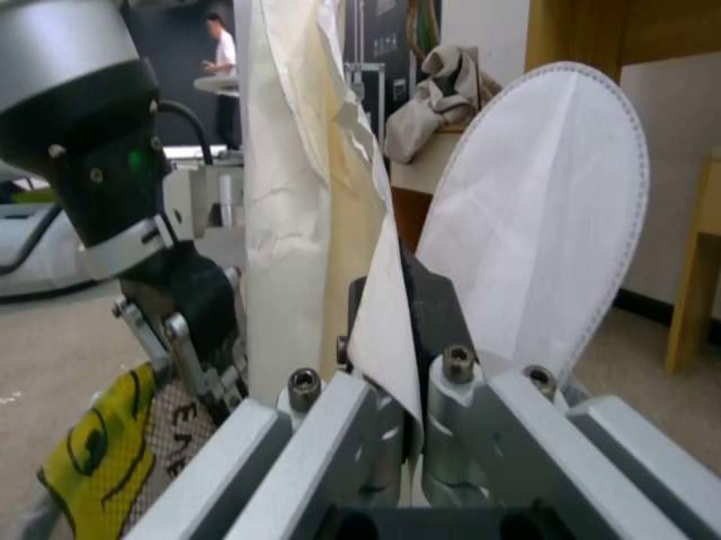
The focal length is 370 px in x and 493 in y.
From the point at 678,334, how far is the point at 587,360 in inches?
7.35

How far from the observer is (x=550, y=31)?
886mm

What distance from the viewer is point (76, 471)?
164mm

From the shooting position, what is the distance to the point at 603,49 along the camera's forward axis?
97.4cm

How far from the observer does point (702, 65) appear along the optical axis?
3.164 feet

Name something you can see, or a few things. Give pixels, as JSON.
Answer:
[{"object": "sole", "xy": [541, 210]}, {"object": "paper", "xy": [300, 187]}]

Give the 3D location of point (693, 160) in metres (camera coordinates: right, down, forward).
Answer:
(0.909, -0.229, 0.996)

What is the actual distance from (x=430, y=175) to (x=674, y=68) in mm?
694

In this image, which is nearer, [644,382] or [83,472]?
[83,472]

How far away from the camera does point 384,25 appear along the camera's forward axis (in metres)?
2.542

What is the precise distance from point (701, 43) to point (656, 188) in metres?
0.301

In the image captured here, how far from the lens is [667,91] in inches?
40.56

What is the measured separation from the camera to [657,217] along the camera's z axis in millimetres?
1070

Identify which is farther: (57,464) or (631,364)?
(631,364)

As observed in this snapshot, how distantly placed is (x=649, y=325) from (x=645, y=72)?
22.05 inches

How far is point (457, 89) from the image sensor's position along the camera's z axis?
1098 millimetres

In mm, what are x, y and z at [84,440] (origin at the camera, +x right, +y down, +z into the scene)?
(-130, 60, 170)

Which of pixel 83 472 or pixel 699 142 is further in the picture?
pixel 699 142
